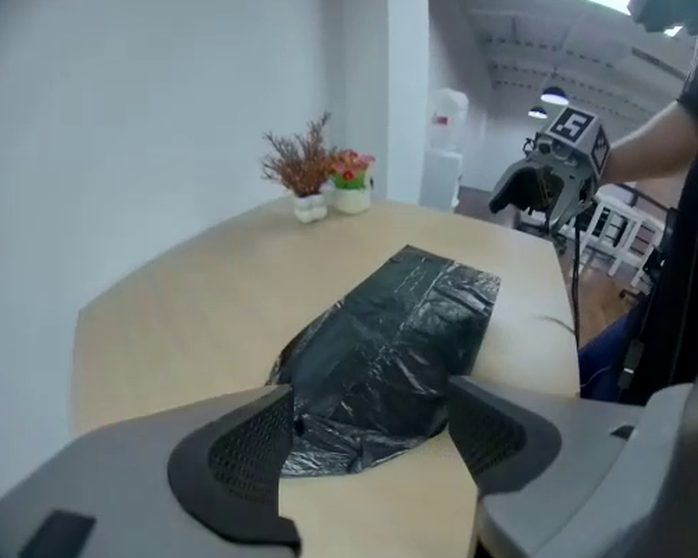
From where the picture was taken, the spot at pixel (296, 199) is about 0.574 m away.
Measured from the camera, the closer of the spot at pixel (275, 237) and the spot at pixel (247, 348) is the spot at pixel (247, 348).
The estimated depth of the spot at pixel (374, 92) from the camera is 0.808 m.
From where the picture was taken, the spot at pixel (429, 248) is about 0.464 m away.
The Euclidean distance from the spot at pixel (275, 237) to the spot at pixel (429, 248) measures 0.411 m.
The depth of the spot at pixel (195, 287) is 0.422 m.
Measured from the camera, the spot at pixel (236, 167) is 0.689 m away.
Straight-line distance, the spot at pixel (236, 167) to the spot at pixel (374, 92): 0.723 m.
